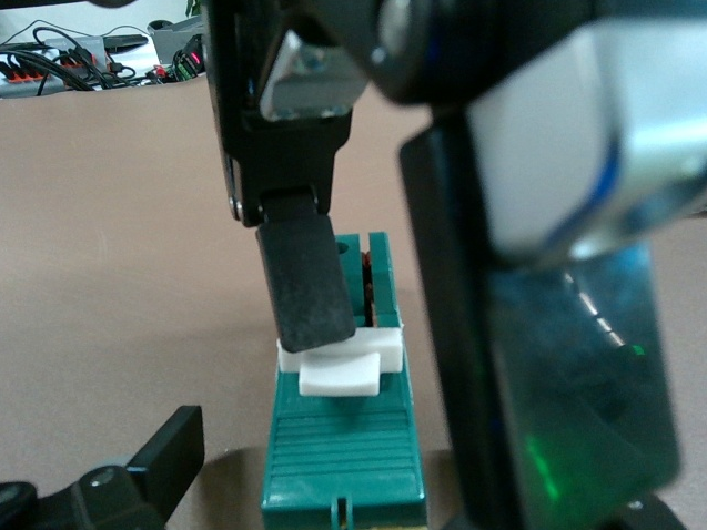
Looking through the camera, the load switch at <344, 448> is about 12 cm away.
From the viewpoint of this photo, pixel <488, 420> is 6 cm away.
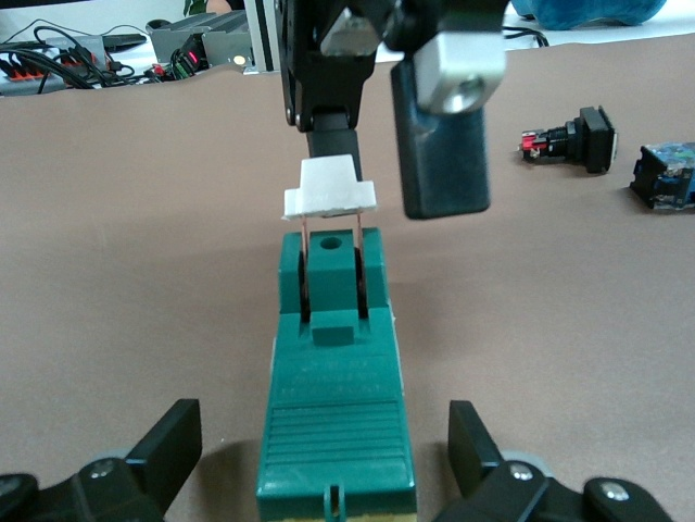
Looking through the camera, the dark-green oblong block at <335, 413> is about 13 cm away.
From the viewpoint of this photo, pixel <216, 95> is 54 cm away.
